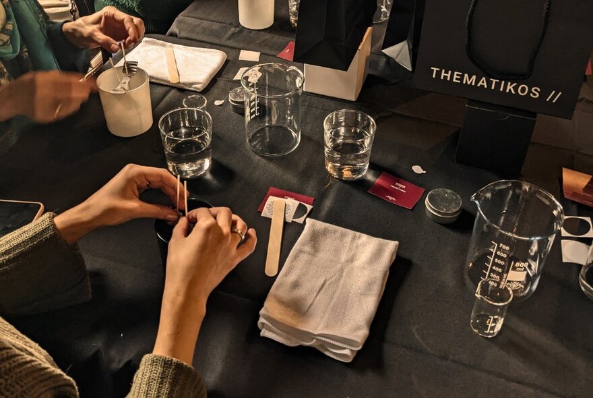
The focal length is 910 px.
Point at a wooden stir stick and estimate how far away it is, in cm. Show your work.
Location: (275, 238)
Edge pixels: (270, 276), (280, 199)
Apparent span = √((280 - 270)² + (276 - 199)²) = 78 px
Real span ≈ 9.5 cm
Depth = focal length × real span / apparent span = 910 × 9.5 / 78 = 110.8 cm
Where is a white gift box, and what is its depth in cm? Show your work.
Location: (341, 77)
Edge pixels: (306, 92), (370, 54)
Apparent span = √((370 - 306)² + (92 - 54)²) = 74 px
Real span ≈ 10.8 cm
Depth = focal length × real span / apparent span = 910 × 10.8 / 74 = 132.8 cm
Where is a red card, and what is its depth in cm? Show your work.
Location: (396, 191)
Edge pixels: (372, 184), (419, 197)
Apparent span = √((419 - 372)² + (197 - 184)²) = 49 px
Real span ≈ 6.3 cm
Depth = focal length × real span / apparent span = 910 × 6.3 / 49 = 117.0 cm
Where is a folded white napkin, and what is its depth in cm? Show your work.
Location: (327, 290)
Edge pixels: (290, 345), (366, 235)
Apparent span = √((366 - 290)² + (345 - 235)²) = 134 px
Real span ≈ 15.6 cm
Depth = focal length × real span / apparent span = 910 × 15.6 / 134 = 105.9 cm
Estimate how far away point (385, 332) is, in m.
1.024
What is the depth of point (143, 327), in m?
1.034
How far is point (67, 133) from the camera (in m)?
1.300
